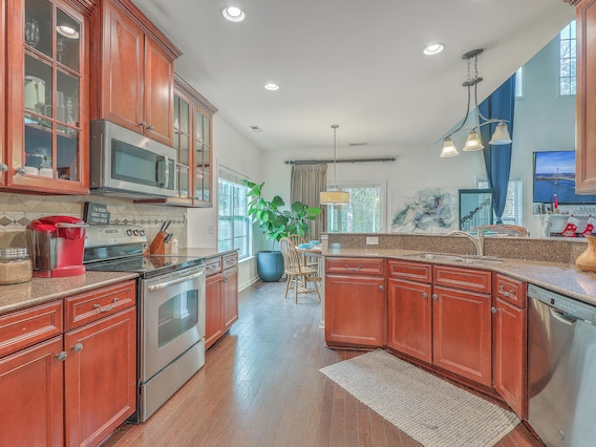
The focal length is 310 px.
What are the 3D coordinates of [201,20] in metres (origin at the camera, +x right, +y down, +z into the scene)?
(-0.70, -1.47, 2.21)

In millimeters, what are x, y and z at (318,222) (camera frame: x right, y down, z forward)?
(424, -11, 6399)

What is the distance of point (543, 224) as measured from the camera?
5.79 metres

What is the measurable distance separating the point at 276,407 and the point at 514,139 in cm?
654

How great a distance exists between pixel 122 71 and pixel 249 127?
3.04 m

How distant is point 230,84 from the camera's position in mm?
3330

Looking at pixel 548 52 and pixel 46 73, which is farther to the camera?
pixel 548 52

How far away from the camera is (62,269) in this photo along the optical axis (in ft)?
5.50

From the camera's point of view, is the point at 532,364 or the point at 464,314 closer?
the point at 532,364

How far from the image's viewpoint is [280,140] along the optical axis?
19.2 ft

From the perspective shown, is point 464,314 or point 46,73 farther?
point 464,314

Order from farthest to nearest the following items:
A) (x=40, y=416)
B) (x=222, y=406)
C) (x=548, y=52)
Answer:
(x=548, y=52) → (x=222, y=406) → (x=40, y=416)

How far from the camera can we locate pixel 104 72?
1.87 metres

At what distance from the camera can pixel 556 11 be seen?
221cm

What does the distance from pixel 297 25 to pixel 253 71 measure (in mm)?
862

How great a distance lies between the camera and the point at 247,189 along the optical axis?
19.5ft

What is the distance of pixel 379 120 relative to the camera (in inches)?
183

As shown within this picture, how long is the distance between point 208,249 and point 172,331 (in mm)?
1284

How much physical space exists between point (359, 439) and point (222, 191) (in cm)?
391

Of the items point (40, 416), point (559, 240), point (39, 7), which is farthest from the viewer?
point (559, 240)

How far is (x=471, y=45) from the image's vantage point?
2590mm

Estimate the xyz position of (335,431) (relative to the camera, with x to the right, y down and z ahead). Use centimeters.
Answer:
(21, 120, 177)

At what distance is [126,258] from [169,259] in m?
0.35
